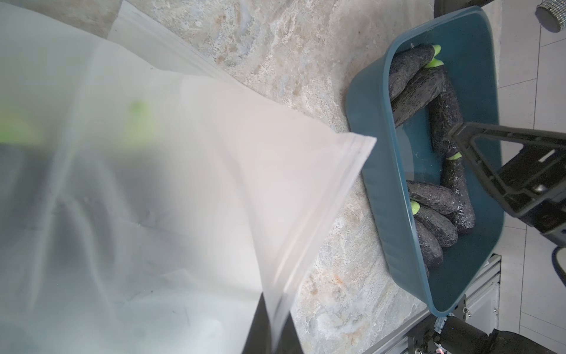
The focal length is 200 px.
What distance is the zip-top bag @ (183, 183) from the camera at? Give it in cm. Answer in JSON.
Answer:
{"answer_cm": 17.1}
Measured from the camera, is the point at (345, 50) farther than the point at (286, 289)? Answer in JSON.
Answer:
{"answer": true}
Depth of the point at (431, 53) from the viewer? Give it in cm. Answer in JSON.
Answer:
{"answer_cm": 29.6}
Compare the point at (353, 317) with the point at (183, 32): which one is closer to the camera? Answer in JSON.
Answer:
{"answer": "point at (183, 32)"}
I'd like the distance from the camera to the point at (470, 25). Give it in cm. Answer in JSON.
Answer:
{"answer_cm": 27.6}
how far between the zip-top bag @ (183, 183) and the point at (286, 289)
Give it in cm. Answer in JSON.
Answer:
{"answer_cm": 12.6}
how far away is the point at (470, 25) from the point at (440, 11)
Give it in cm. Answer in JSON.
Answer:
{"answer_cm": 7.5}
Depth to the point at (440, 11), please. Give it in cm. Answer in JSON.
Answer:
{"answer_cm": 32.4}
